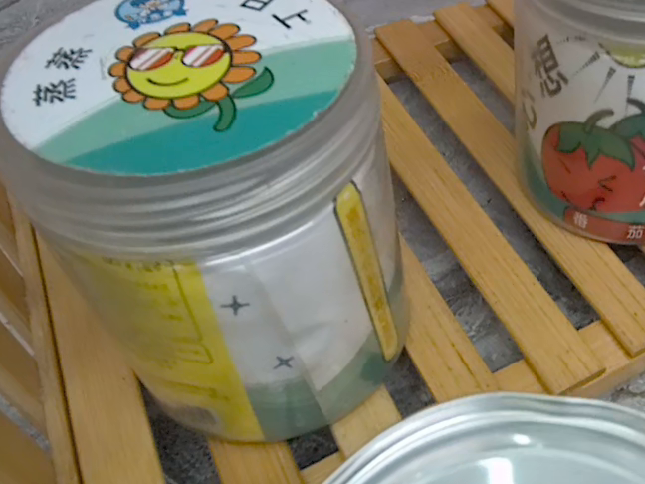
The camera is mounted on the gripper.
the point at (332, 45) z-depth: 16.5 cm
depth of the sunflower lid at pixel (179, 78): 16.5 cm
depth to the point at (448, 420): 9.6 cm
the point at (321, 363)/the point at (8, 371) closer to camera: the point at (321, 363)
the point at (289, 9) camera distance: 17.8 cm
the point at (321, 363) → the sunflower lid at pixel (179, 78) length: 6.9 cm
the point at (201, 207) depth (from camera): 14.3 cm
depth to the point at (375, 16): 38.4 cm
